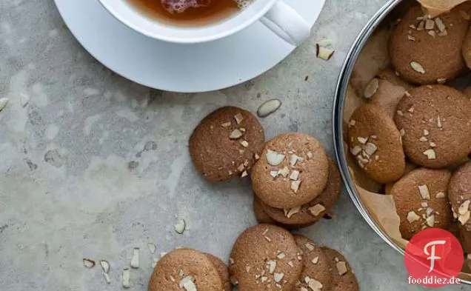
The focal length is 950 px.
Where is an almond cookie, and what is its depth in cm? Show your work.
Position in the image: (312, 206)
Edge pixels: (279, 222), (341, 184)
Size in pixels = √((341 − 279)² + (222 − 184)²) = 73 px
Real size ≈ 4.3 cm
Depth = focal length × real size ÷ size in pixels = 950 × 4.3 ÷ 73 = 56.0 cm
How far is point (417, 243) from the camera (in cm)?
55.0
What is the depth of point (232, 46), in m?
0.528
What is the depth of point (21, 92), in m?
0.564
